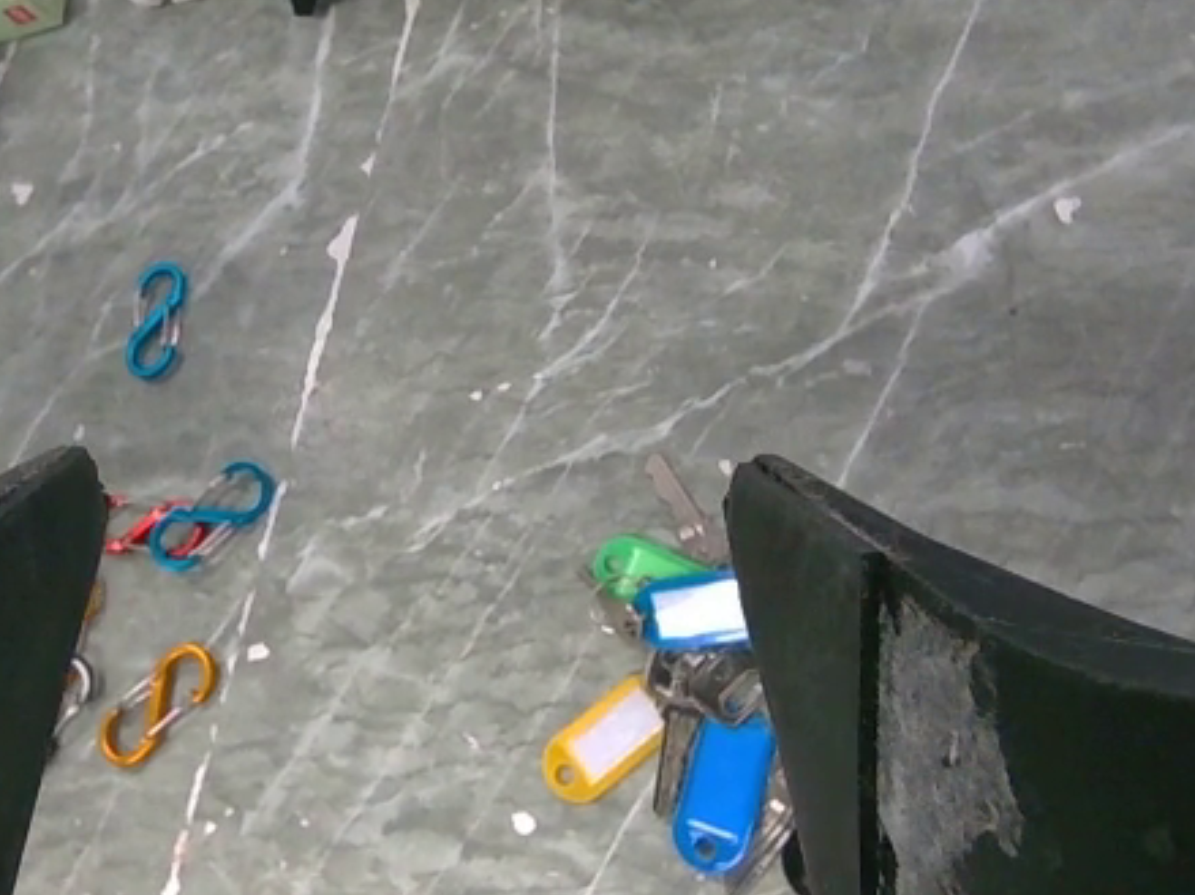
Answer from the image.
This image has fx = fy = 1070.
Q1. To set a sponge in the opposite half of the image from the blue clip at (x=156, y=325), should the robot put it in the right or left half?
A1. right

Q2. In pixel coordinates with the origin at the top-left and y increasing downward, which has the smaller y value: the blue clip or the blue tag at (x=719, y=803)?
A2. the blue clip

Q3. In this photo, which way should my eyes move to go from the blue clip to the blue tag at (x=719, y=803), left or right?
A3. right

